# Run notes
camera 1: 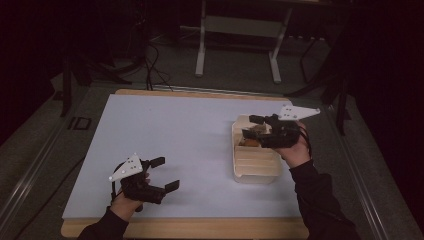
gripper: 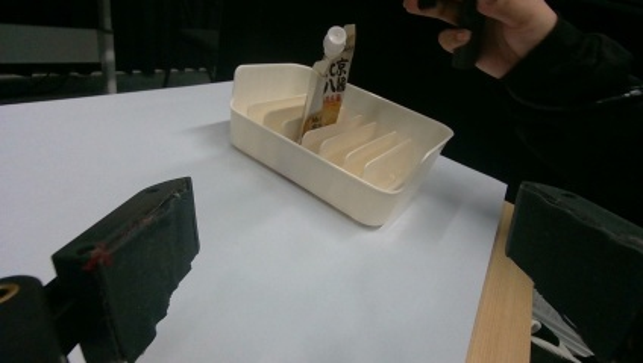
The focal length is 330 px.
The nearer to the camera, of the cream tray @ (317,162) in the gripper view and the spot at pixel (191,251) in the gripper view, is the spot at pixel (191,251) in the gripper view.
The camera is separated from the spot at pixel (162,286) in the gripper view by 7.2 cm.
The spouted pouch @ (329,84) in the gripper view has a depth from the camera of 34.2 cm.
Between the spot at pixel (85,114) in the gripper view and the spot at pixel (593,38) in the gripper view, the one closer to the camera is the spot at pixel (593,38) in the gripper view.
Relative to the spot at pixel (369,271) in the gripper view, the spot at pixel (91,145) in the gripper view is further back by 5.0 cm.
